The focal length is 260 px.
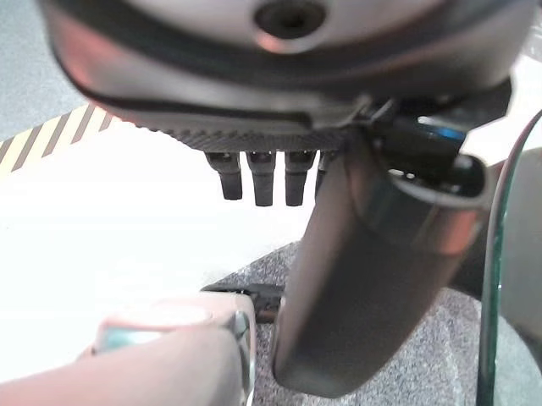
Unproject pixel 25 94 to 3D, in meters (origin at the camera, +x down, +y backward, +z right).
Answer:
(-0.267, -0.546, -0.562)

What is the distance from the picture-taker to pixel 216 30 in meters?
0.044

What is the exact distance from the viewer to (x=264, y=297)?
47.4 cm

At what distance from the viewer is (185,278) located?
502 millimetres

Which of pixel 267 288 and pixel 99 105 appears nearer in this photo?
pixel 99 105

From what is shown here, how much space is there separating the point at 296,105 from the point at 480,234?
10.83 inches

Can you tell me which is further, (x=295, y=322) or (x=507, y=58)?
(x=295, y=322)

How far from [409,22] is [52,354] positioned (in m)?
0.624

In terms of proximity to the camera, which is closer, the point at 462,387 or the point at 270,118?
the point at 270,118

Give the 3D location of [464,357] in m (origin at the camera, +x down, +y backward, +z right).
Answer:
(0.285, -0.512, 0.365)

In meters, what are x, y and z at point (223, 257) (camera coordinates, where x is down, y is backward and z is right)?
(0.086, -0.521, -0.121)

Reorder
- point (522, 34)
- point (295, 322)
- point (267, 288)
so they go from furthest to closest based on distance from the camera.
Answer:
point (267, 288) > point (295, 322) > point (522, 34)

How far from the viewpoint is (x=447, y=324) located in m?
0.527

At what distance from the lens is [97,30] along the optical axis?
44mm

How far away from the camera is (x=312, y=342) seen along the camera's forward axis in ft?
0.232

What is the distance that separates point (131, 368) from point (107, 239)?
0.491 metres

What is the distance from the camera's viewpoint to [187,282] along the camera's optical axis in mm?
501

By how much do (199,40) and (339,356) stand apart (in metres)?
0.081

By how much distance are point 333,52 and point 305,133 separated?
2.0 cm

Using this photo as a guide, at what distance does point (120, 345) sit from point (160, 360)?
4.9 centimetres

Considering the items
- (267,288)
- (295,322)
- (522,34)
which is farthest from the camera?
(267,288)

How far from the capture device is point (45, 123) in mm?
541

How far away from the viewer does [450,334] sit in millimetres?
522
